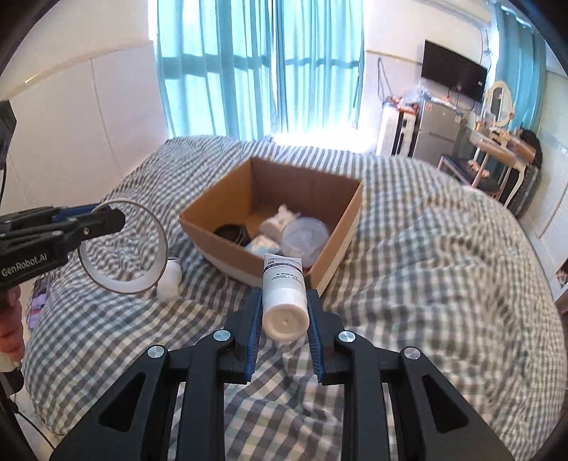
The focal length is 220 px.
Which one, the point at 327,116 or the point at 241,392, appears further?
the point at 327,116

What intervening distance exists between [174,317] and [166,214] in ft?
0.832

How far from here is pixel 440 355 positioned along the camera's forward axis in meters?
0.146

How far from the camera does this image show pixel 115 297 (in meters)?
0.258

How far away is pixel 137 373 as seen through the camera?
1.88 inches

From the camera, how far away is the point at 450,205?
33.2 centimetres

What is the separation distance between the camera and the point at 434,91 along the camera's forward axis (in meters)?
1.384

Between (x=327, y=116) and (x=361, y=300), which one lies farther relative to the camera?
(x=327, y=116)

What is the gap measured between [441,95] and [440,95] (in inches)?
0.39

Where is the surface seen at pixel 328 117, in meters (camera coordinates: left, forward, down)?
(-0.489, 2.129, -1.336)

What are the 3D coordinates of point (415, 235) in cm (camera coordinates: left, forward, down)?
(-19.9, 29.0, -0.3)

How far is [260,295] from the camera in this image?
0.110 metres

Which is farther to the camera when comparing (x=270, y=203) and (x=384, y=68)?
(x=384, y=68)

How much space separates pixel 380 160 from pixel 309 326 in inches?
18.96

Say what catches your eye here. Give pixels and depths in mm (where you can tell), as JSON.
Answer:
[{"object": "small white bottle", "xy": [169, 277], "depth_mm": 315}, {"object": "white tube", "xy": [284, 294], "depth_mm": 99}, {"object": "checked bedcover", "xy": [426, 266], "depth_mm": 240}, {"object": "tape ring", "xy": [122, 246]}, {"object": "box", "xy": [340, 198], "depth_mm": 352}]

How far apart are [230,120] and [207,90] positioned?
0.378 m

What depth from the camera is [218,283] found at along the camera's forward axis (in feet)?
1.137

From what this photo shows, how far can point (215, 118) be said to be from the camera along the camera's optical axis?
1.264m
